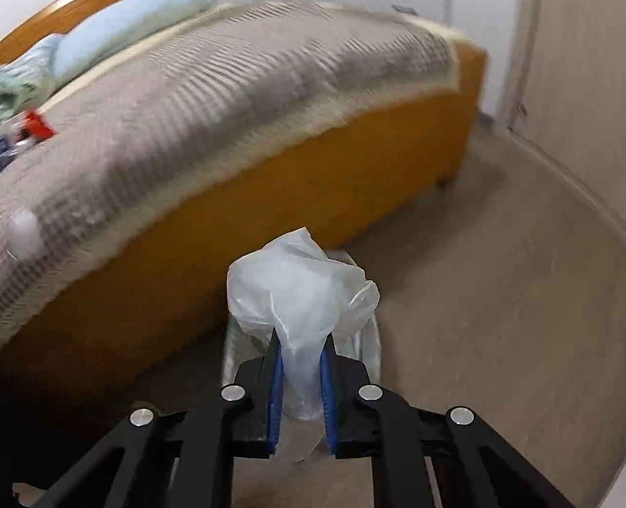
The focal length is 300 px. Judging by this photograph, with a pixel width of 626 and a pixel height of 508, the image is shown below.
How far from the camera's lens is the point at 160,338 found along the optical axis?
0.49 metres

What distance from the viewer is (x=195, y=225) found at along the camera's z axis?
36.8 cm

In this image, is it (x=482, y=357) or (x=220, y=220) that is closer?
(x=220, y=220)

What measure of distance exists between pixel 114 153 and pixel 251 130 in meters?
0.16

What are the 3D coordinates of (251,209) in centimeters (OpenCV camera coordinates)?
(-8.7, -6.3, 41.1)

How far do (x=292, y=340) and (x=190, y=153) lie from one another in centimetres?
25.9

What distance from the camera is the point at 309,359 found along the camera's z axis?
0.398 feet

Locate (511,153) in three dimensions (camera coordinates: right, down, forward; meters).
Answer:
(0.761, -0.389, 0.907)

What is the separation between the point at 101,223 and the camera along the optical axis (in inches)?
10.63

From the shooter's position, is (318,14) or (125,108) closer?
(125,108)

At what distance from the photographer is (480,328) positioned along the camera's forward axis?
559 mm

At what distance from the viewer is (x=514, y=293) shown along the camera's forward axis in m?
0.60

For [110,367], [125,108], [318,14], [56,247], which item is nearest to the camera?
[56,247]

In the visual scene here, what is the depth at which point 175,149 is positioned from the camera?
283mm

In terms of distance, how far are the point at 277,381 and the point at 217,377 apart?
552mm

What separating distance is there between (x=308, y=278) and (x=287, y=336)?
34 mm

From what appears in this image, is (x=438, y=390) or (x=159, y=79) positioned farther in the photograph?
(x=438, y=390)

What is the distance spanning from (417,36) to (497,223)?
0.55 m

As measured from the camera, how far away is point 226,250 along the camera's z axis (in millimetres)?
437

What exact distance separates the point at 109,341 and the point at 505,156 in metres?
1.28

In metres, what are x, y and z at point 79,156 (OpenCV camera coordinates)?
(-0.272, -0.118, 0.256)

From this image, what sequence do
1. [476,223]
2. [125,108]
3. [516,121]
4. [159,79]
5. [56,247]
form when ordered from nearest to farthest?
[56,247] < [125,108] < [159,79] < [476,223] < [516,121]

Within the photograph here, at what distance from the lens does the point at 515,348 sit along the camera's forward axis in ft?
1.71
